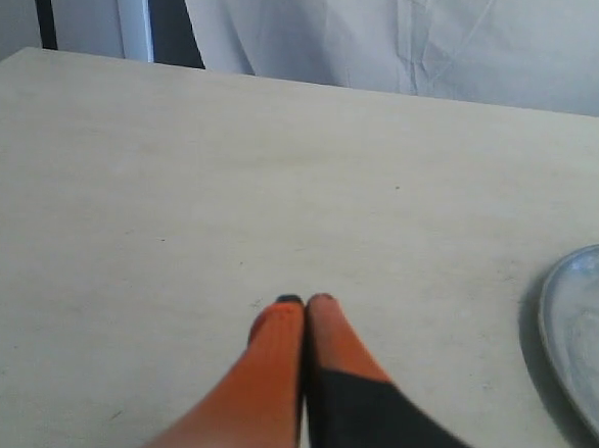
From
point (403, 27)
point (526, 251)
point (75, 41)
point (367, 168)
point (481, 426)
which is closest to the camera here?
point (481, 426)

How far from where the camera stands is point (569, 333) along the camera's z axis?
33.7 centimetres

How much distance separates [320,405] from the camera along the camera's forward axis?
0.080 metres

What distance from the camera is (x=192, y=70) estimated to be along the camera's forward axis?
0.635 metres

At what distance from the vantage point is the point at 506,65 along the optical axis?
72.8 centimetres

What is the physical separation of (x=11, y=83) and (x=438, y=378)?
1.765 ft

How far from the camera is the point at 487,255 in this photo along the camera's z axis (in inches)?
15.68

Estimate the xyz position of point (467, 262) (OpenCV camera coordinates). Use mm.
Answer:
(129, 30, 389)

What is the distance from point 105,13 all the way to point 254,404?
101.0 cm

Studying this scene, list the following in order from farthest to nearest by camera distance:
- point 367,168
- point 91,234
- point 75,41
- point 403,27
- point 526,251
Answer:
point 75,41
point 403,27
point 367,168
point 526,251
point 91,234

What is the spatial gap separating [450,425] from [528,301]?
0.409ft

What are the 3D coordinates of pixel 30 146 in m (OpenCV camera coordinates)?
(-0.246, -0.071, 0.463)

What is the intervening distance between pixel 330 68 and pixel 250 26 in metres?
0.137

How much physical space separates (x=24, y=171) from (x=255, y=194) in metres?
0.196

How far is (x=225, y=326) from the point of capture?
12.68 inches

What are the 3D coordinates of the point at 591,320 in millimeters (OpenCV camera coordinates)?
(199, 66, 350)

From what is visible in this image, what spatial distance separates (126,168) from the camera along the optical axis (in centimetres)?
44.8

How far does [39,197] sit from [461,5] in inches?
23.16

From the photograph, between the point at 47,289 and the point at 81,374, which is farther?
the point at 47,289

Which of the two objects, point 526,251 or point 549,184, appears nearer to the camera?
point 526,251

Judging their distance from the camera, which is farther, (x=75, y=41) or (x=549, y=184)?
(x=75, y=41)

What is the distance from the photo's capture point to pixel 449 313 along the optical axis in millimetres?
347

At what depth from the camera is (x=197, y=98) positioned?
22.62 inches
